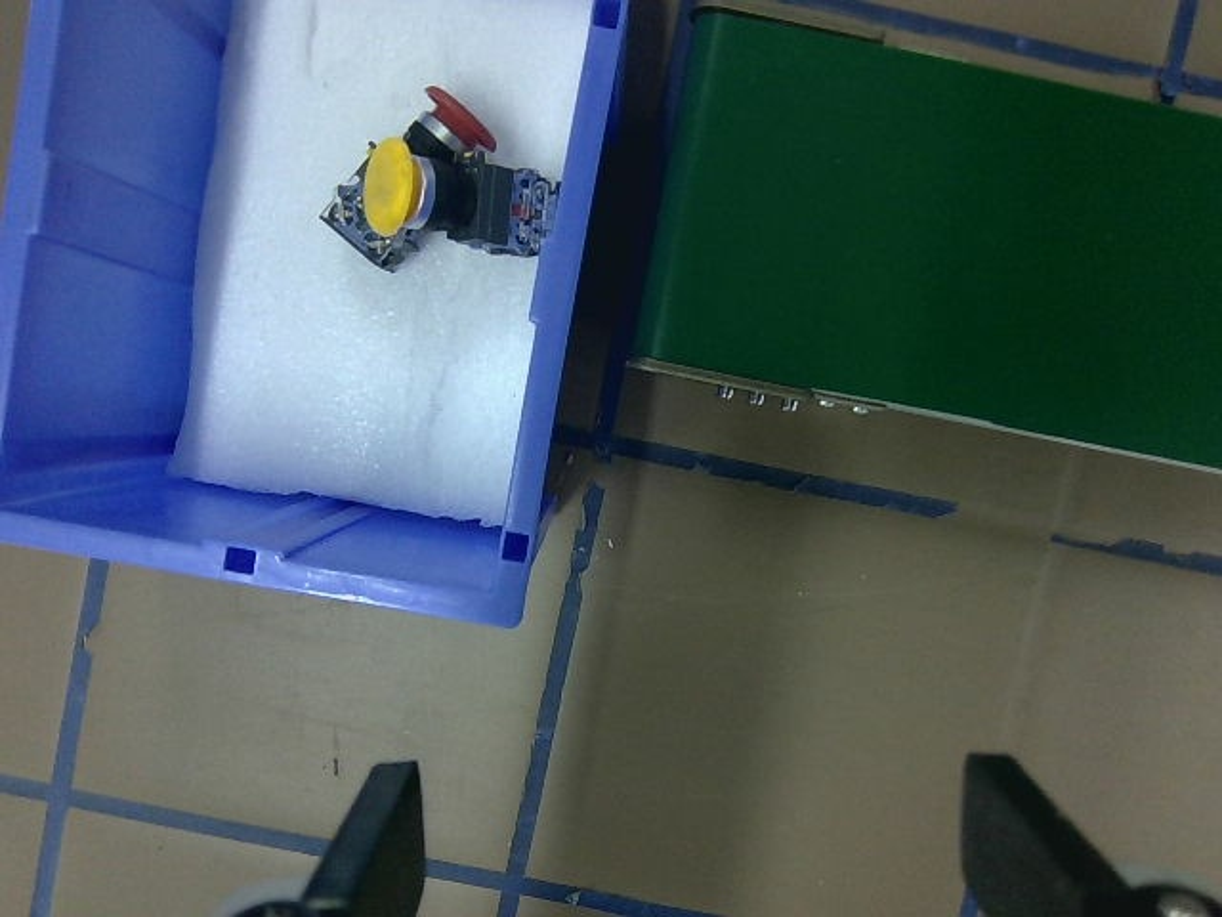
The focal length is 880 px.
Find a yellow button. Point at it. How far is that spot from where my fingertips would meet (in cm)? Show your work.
Where the fingertips would meet: pixel (684, 779), depth ≈ 16.0 cm
Yellow button: pixel (392, 172), depth ≈ 36.5 cm
Ahead = object depth - fingertip depth = 36.5 - 16.0 = 20.5 cm
Right of the fingertips ≈ -10.6 cm
Down from the fingertips ≈ -17.6 cm
Total distance = sqrt(ahead^2 + right^2 + down^2) = sqrt(20.5^2 + (-10.6)^2 + (-17.6)^2) = 29.0 cm
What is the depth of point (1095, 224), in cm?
36.5
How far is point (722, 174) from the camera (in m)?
0.367
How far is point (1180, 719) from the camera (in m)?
0.455
